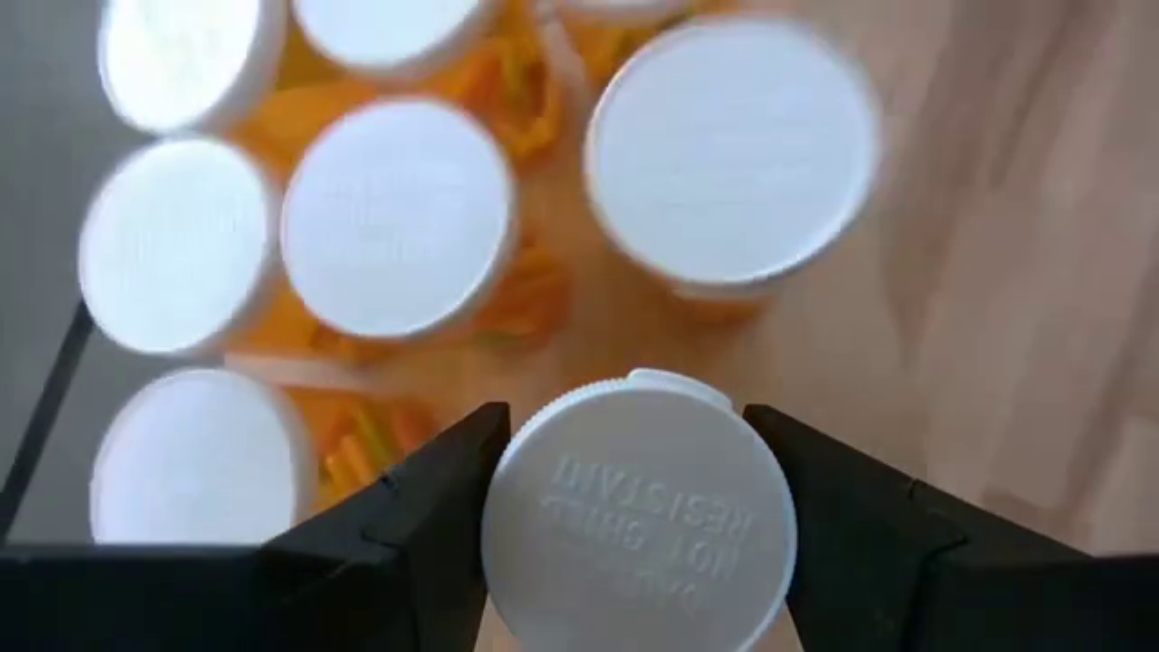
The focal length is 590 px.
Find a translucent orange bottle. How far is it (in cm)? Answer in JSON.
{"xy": [187, 292], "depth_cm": 10.8}
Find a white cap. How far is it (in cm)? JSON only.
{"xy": [641, 518], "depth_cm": 7.8}
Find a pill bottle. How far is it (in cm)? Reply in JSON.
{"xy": [417, 256], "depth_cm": 9.8}
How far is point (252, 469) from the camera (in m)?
0.10
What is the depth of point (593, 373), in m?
0.15
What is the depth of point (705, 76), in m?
0.09
